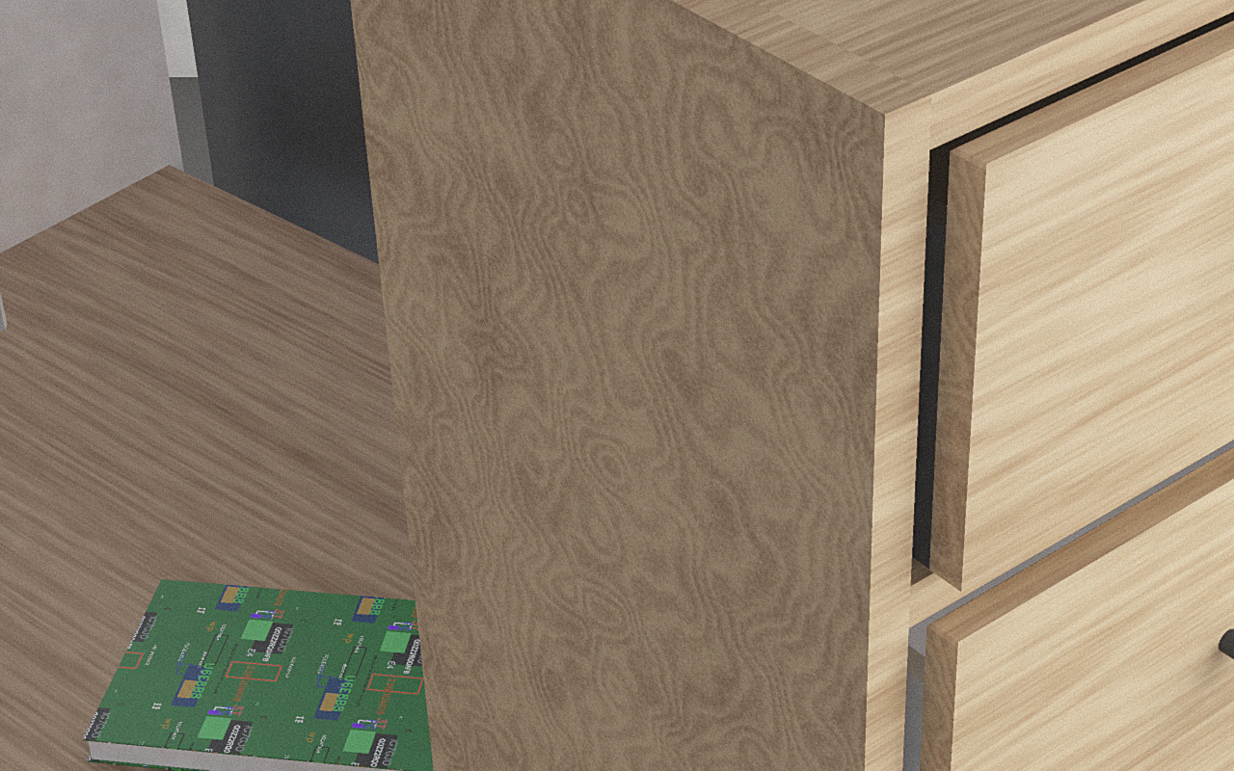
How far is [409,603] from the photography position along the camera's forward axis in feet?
4.387

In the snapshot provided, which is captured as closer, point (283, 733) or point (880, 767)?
point (880, 767)

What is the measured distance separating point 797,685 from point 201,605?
70.9 cm

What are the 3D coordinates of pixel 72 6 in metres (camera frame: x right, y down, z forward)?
(-0.365, -0.254, 1.651)

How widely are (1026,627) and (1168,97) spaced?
0.156 meters

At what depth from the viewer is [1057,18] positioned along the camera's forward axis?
59.7 centimetres

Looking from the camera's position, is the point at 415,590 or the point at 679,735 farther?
the point at 415,590

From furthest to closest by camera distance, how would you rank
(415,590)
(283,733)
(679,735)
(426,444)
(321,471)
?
(321,471)
(283,733)
(415,590)
(426,444)
(679,735)

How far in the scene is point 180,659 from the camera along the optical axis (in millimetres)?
1306

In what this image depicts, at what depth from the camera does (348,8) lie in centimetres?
163.1

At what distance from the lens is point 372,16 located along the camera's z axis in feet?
2.430

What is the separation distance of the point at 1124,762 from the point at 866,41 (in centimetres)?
26.9

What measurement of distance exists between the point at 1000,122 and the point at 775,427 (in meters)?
0.241

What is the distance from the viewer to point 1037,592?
67.5cm

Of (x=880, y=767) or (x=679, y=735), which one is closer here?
(x=880, y=767)

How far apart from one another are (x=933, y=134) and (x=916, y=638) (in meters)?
0.316

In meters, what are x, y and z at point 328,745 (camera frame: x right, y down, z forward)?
(-0.146, 0.182, 1.249)

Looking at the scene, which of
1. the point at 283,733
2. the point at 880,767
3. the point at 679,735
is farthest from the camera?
the point at 283,733

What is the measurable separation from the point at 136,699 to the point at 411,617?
0.497 feet

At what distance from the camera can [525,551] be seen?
2.616 ft

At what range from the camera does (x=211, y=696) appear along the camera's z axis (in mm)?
1282

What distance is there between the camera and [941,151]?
0.833 metres

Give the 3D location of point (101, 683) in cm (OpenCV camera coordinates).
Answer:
(-27.6, 16.0, 131.9)
